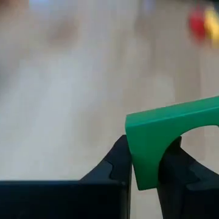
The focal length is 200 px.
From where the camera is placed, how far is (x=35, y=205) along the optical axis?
3.6 centimetres

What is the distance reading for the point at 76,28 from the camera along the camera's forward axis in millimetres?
359

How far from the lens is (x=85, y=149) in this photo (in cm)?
23.9

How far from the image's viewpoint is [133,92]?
11.71 inches

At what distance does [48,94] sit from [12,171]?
0.11m

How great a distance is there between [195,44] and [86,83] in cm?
24.2

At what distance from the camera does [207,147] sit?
0.26 metres

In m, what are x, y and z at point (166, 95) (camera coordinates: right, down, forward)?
(0.089, -0.021, 0.303)

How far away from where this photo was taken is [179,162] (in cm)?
7.1

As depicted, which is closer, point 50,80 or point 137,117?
point 137,117

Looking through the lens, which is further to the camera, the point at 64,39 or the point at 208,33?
the point at 208,33

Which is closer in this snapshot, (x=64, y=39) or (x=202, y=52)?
(x=64, y=39)

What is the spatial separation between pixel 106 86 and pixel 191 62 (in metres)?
0.17

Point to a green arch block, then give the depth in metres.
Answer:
[202,137], 0.271 metres

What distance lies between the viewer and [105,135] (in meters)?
0.25

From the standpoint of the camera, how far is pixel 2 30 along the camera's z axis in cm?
33.0

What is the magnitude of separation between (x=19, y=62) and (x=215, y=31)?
37.4 centimetres

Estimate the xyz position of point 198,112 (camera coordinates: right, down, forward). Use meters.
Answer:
(0.035, 0.001, 0.076)
